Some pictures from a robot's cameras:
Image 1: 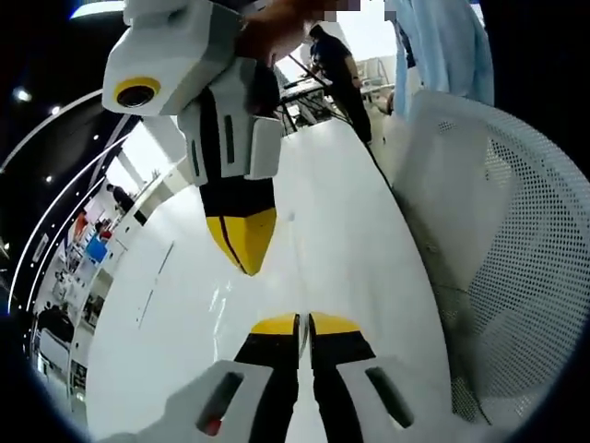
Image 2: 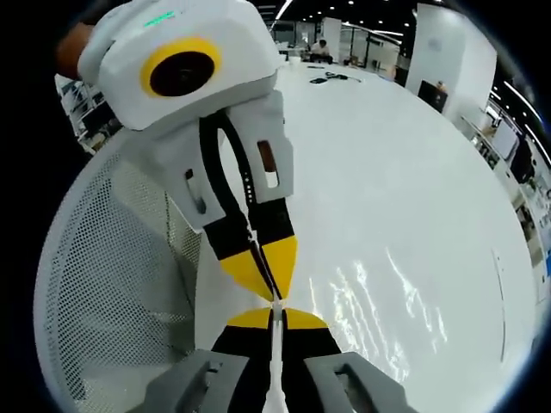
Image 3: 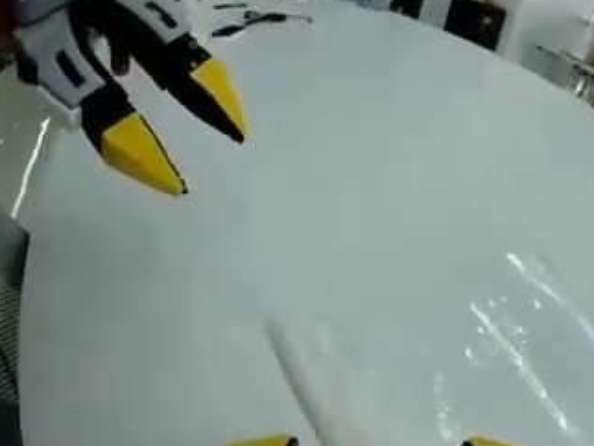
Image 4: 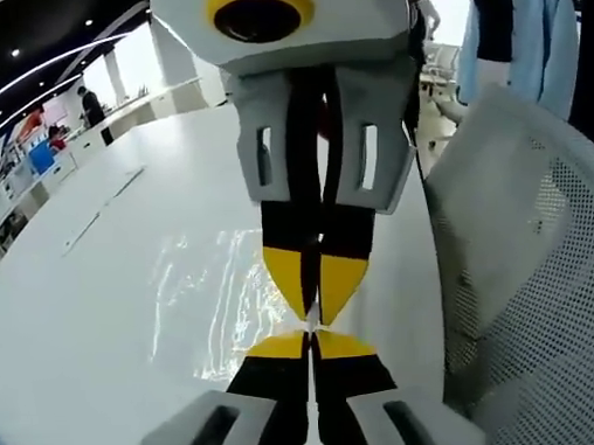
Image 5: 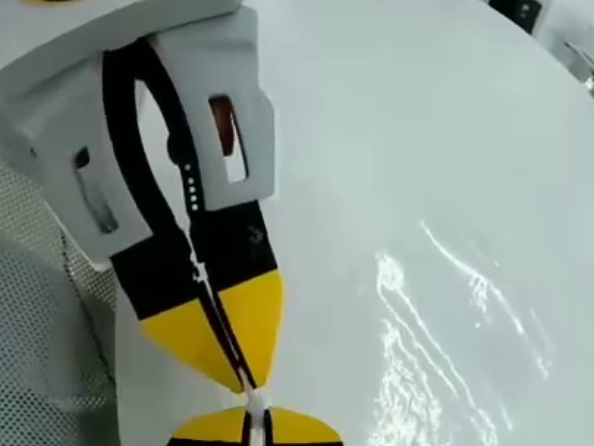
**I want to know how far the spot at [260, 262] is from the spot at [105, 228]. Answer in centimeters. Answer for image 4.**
32.8

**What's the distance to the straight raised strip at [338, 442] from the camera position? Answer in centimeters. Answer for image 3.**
17.5

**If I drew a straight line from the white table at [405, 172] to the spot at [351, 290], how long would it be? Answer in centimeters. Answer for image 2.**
26.1

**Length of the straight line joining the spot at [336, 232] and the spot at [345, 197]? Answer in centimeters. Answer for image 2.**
6.2

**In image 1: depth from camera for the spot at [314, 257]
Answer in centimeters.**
26.2

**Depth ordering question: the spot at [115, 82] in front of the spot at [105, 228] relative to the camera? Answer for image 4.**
No.

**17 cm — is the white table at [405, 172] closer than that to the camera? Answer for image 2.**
No.

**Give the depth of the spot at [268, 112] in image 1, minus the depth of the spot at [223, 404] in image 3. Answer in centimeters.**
-10.5

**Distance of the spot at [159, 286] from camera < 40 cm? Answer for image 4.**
Yes.

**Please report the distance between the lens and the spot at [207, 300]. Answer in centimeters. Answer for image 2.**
17.6

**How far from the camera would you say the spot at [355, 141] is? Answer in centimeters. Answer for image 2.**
32.8

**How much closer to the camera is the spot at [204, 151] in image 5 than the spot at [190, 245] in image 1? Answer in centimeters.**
36.3

